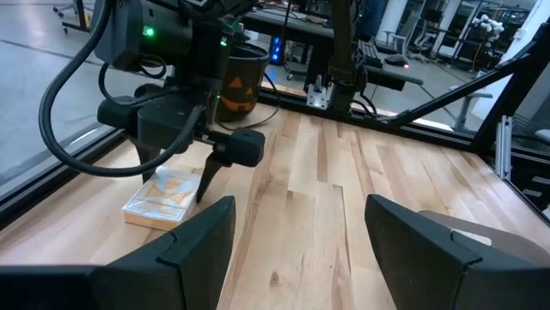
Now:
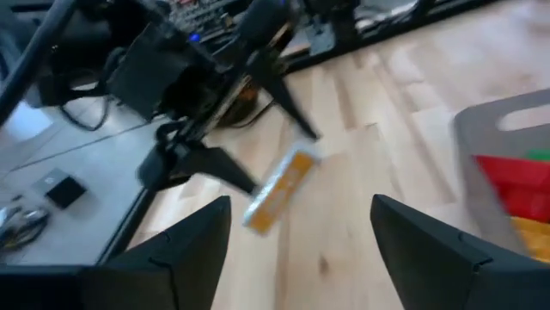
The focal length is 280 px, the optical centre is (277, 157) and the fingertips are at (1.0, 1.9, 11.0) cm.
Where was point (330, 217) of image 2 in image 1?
[289, 242]
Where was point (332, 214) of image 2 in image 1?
[291, 241]
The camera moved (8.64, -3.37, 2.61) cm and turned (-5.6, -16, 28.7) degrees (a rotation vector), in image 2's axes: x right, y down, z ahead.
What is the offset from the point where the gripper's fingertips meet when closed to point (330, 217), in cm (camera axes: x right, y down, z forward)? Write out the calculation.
In image 1: (289, 242)
Lens distortion: small
With the camera's turn undone = (289, 242) rotated by (5.6, 16, -28.7) degrees = (402, 182)
Parallax in x = 402 - 330 = 72 px
Pixels from centre = 402 - 277 = 125 px
Depth = (focal length * move right - pixels from centre * move ahead) / parallax = (280 * 8.64 - 125 * 2.61) / 72 = (2419.2 - 326.25) / 72 = 2092.95 / 72 = 29.1 cm
Right of the camera = (x - centre x) * depth / focal length = (330 - 277) * 29.1 / 280 = 5.5 cm
Down from the camera = (y - centre y) * depth / focal length = (217 - 157) * 29.1 / 280 = 6.2 cm
Offset = (right, down, depth) - fingertips = (5.5, 6.2, 29.1) - (1.0, 1.9, 11.0) = (4.5, 4.3, 18.1) cm
Between the fingers? no
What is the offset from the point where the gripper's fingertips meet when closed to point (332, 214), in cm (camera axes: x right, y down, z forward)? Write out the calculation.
In image 1: (291, 241)
Lens distortion: small
With the camera's turn undone = (291, 241) rotated by (5.6, 16, -28.7) degrees = (403, 180)
Parallax in x = 403 - 332 = 71 px
Pixels from centre = 403 - 277 = 126 px
Depth = (focal length * move right - pixels from centre * move ahead) / parallax = (280 * 8.64 - 126 * 2.61) / 71 = (2419.2 - 328.86) / 71 = 2090.34 / 71 = 29.4 cm
Right of the camera = (x - centre x) * depth / focal length = (332 - 277) * 29.4 / 280 = 5.8 cm
Down from the camera = (y - centre y) * depth / focal length = (214 - 157) * 29.4 / 280 = 6.0 cm
Offset = (right, down, depth) - fingertips = (5.8, 6.0, 29.4) - (1.0, 1.9, 11.0) = (4.8, 4.1, 18.4) cm
Between the fingers? no
